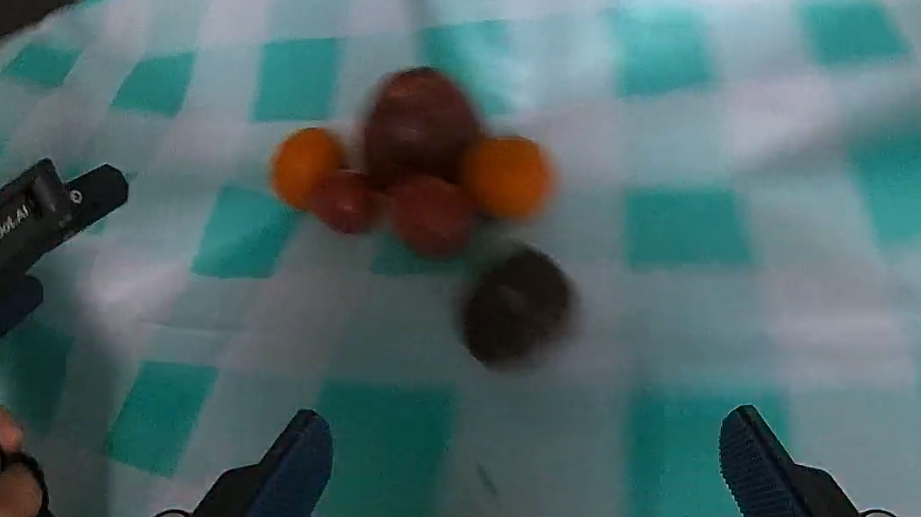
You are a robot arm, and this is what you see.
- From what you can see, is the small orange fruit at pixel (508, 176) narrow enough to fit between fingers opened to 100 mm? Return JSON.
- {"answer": true}
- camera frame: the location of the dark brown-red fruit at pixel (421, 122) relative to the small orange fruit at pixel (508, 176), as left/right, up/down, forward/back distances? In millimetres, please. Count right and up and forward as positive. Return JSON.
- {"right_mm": -41, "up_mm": 27, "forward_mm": 5}
